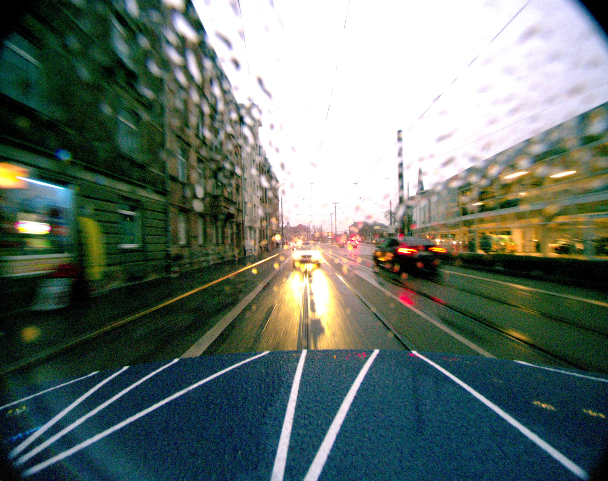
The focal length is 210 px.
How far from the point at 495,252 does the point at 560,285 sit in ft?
39.8

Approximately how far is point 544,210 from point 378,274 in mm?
10335

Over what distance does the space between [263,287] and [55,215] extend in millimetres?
6367

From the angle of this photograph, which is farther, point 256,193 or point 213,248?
point 256,193

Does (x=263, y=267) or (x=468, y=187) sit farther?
(x=468, y=187)

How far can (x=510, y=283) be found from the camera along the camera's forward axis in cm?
780

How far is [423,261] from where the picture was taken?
7734 mm

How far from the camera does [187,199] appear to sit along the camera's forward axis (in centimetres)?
1225

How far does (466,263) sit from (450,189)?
12.4m

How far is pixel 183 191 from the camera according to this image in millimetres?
11751

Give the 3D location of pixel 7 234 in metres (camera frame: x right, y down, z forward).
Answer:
(-7.06, -0.21, 5.06)

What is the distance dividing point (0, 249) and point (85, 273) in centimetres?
204

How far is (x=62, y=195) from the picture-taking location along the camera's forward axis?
20.8 feet

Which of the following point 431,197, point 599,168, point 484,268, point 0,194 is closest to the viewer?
point 0,194

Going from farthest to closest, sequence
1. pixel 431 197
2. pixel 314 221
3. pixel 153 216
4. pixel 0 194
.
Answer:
1. pixel 314 221
2. pixel 431 197
3. pixel 153 216
4. pixel 0 194

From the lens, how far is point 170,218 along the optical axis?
10742mm

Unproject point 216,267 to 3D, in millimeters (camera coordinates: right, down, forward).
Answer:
(-5731, 1609, 13745)

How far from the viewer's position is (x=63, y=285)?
16.4ft

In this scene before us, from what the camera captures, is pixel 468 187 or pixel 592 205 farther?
pixel 468 187

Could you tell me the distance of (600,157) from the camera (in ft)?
40.1

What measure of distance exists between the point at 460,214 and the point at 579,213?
759 centimetres

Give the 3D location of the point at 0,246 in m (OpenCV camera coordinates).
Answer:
(-6.71, 0.08, 4.70)

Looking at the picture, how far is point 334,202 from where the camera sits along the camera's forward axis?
7176 cm
